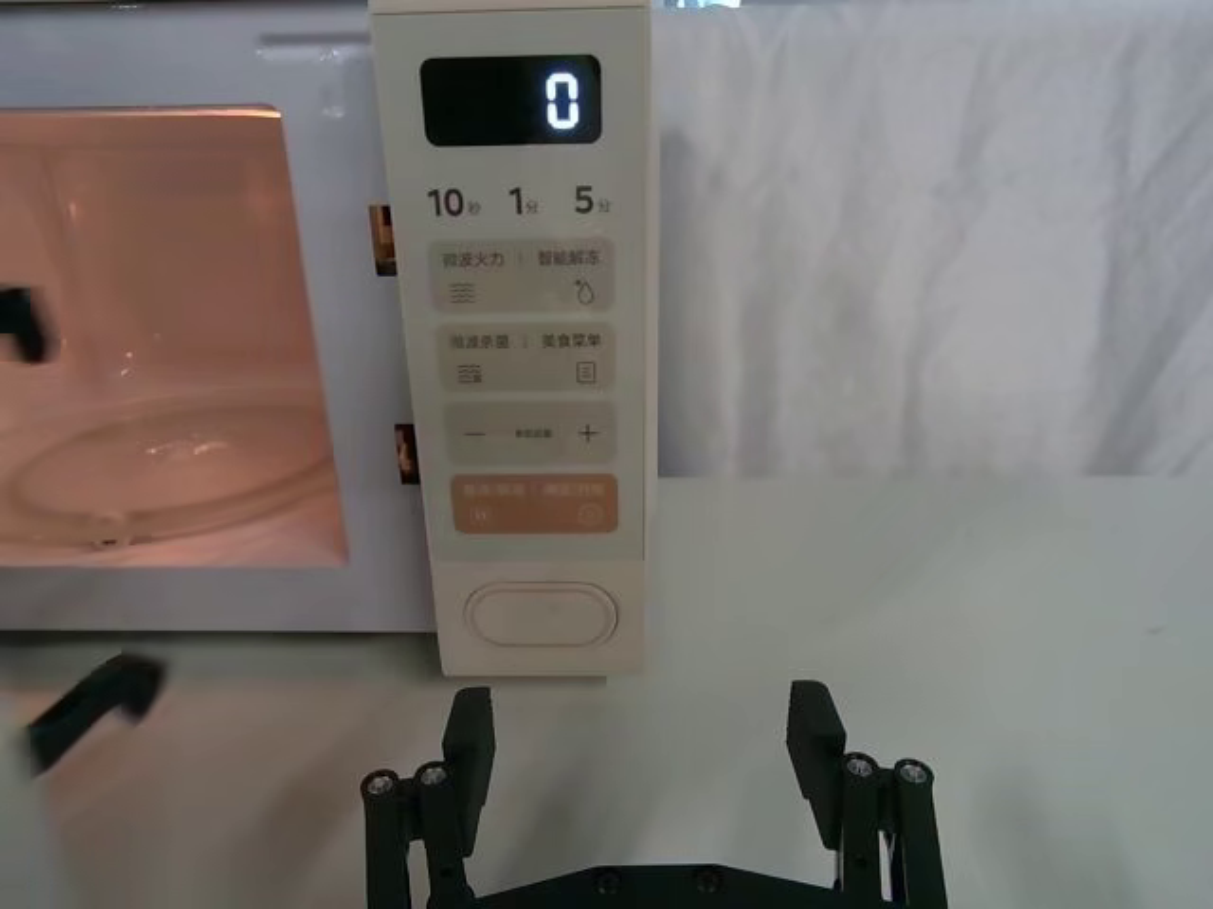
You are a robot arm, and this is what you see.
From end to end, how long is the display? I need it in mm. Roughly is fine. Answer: 52
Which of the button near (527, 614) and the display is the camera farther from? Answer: button
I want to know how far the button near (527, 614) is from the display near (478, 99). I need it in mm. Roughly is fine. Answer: 176
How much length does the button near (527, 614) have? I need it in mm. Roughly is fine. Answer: 57
